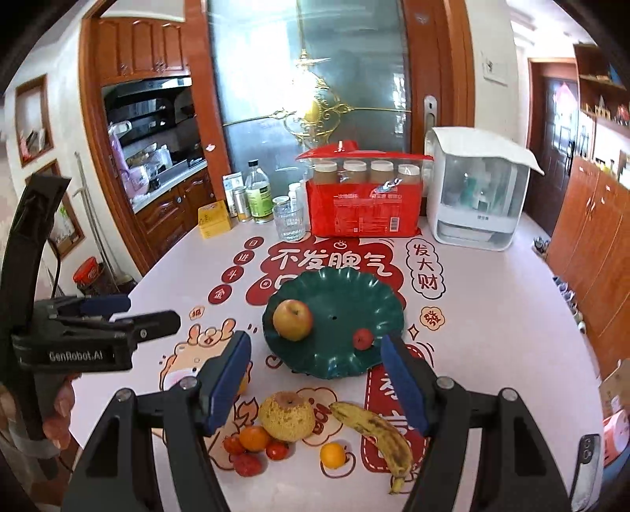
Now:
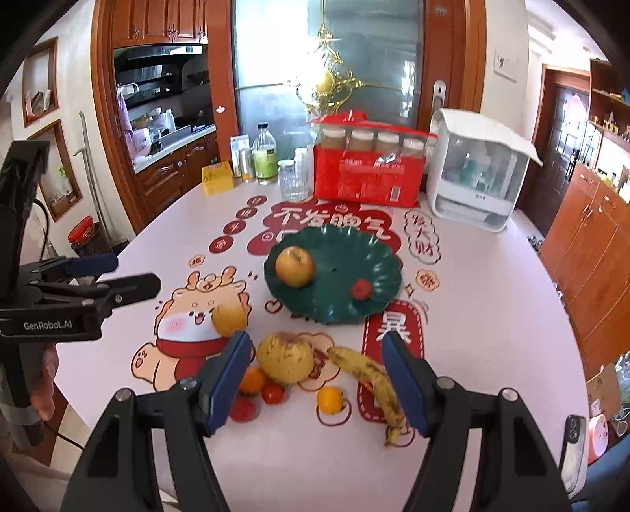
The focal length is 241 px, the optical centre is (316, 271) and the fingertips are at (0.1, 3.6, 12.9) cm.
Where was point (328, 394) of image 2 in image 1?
[331, 449]
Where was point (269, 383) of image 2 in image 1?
[272, 441]
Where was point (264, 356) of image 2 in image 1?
[264, 418]
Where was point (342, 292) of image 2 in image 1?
[343, 343]
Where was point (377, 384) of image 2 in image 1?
[379, 439]
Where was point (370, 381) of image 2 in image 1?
[373, 436]
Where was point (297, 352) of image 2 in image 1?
[297, 414]
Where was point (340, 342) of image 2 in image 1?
[342, 396]
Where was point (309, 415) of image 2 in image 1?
[313, 468]
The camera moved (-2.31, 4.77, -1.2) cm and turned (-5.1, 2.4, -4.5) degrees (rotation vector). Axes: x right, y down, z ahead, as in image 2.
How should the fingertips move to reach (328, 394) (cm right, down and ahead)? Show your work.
Match in image 1: (331, 449)
Lens distortion: too large to triangulate
Estimated depth ≈ 25.7 cm
Right of the camera ≈ 1.5 cm
Down from the camera ≈ 14.4 cm
Offset = (right, down, depth) − fingertips = (1.5, 14.4, 25.7) − (0.1, 3.6, 12.9) = (1.4, 10.8, 12.8) cm
Between the fingers? no
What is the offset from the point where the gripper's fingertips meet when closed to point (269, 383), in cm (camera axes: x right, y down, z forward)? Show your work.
Match in image 1: (272, 441)
Lens distortion: too large to triangulate
Estimated depth ≈ 27.3 cm
Right of the camera ≈ -5.8 cm
Down from the camera ≈ 13.9 cm
Offset = (right, down, depth) − fingertips = (-5.8, 13.9, 27.3) − (0.1, 3.6, 12.9) = (-5.9, 10.3, 14.4) cm
Between the fingers? no
